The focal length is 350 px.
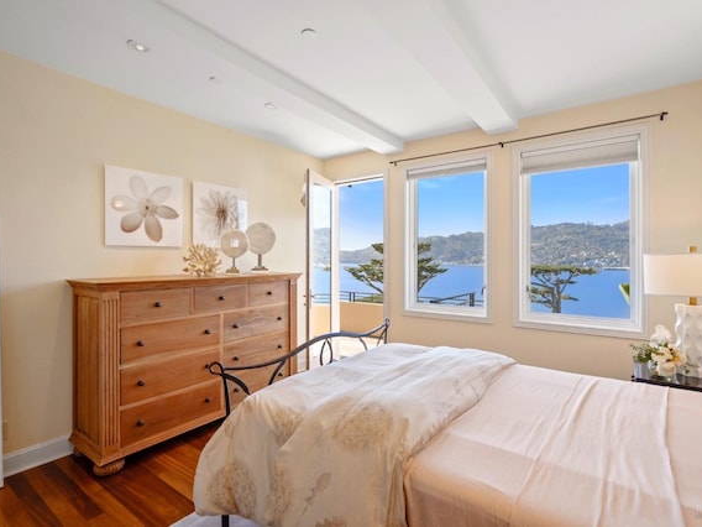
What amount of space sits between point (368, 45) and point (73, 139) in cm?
212

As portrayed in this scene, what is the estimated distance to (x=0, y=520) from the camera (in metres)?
1.80

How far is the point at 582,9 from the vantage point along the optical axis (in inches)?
74.6

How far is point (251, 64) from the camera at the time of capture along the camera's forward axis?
227 cm

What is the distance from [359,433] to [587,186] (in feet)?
10.2

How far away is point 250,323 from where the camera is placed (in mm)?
3009

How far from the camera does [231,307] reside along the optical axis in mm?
2866

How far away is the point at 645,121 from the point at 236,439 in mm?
3579

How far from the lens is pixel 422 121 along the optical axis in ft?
11.2

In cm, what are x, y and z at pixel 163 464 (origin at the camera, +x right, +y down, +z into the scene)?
(-124, 133, 231)

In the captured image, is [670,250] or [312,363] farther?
[312,363]

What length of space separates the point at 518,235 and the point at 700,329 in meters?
1.42

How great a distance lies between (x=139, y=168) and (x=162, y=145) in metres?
0.30

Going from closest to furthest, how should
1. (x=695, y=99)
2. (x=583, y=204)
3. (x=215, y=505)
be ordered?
(x=215, y=505) → (x=695, y=99) → (x=583, y=204)

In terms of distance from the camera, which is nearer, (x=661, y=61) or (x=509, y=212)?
(x=661, y=61)

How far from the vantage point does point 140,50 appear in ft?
6.92

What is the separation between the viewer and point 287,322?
11.1 ft

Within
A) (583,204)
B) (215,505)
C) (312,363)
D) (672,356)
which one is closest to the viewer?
(215,505)

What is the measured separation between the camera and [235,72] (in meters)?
2.25

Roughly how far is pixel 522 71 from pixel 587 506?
261 cm

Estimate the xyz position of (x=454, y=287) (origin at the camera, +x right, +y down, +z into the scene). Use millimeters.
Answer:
(1114, 261, 3874)

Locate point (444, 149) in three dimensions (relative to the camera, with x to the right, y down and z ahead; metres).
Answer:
(0.97, -1.20, 3.73)
